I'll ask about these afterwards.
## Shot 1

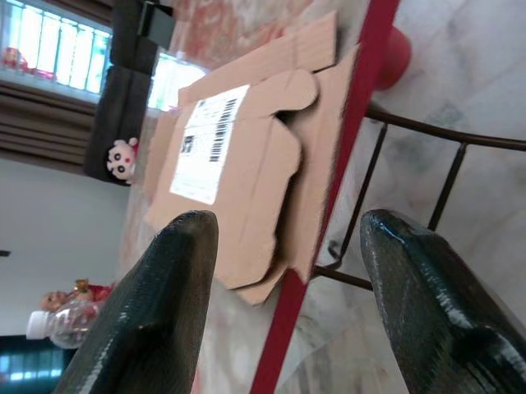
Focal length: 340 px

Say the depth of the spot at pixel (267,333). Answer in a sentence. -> The distance between the camera and the spot at pixel (267,333) comes out to 0.184 metres.
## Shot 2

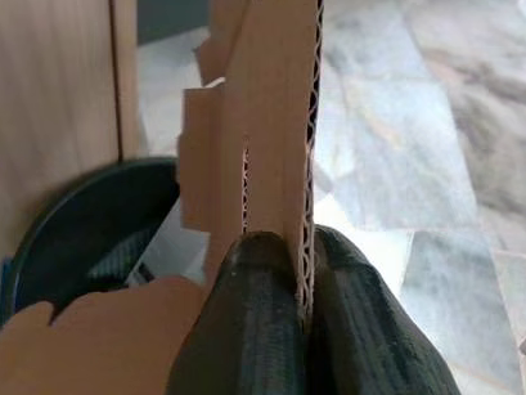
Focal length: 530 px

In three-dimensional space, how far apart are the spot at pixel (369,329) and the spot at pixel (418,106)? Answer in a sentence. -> The vector from the spot at pixel (369,329) to the spot at pixel (418,106) has a length of 0.979 metres.
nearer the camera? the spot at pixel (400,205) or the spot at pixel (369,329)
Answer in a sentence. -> Measured from the camera, the closer of the spot at pixel (400,205) and the spot at pixel (369,329) is the spot at pixel (369,329).
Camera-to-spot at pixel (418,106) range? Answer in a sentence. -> The distance between the lens and the spot at pixel (418,106) is 0.984 metres.
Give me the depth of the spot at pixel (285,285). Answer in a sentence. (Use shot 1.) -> The distance between the lens and the spot at pixel (285,285) is 0.169 metres.
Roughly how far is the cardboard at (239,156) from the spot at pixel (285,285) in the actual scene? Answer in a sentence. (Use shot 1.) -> The direct distance between the cardboard at (239,156) and the spot at pixel (285,285) works out to 0.079 metres.
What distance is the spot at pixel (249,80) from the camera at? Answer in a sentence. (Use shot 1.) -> The picture puts the spot at pixel (249,80) at a depth of 0.227 metres.
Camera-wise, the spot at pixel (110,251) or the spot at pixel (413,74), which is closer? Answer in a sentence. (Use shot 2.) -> Measured from the camera, the closer of the spot at pixel (110,251) and the spot at pixel (413,74) is the spot at pixel (110,251).
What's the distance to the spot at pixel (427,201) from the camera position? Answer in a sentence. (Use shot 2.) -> The distance between the camera and the spot at pixel (427,201) comes out to 0.902 metres.
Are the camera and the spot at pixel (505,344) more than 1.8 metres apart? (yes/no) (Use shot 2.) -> No
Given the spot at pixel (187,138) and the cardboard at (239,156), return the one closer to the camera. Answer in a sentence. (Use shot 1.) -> Of the spot at pixel (187,138) and the cardboard at (239,156), the lower depth value goes to the cardboard at (239,156).
